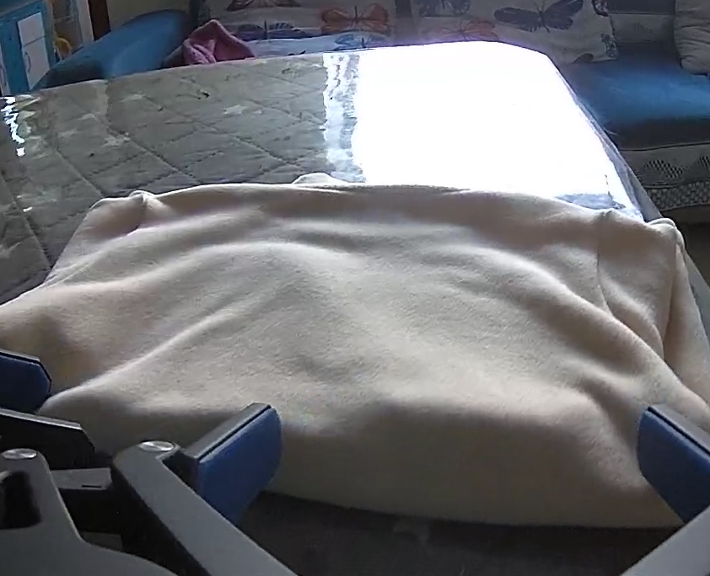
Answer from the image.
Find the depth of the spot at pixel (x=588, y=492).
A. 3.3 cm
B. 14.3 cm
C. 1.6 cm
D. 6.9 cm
B.
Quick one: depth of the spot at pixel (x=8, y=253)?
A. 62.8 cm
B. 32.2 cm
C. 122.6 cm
B.
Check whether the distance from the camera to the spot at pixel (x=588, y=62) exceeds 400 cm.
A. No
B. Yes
A.
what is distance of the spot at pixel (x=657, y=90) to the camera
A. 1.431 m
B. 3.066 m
A.
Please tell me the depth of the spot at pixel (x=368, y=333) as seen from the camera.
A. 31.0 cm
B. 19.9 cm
B.
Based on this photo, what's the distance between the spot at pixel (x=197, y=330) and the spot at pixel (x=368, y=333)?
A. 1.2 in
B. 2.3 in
B.
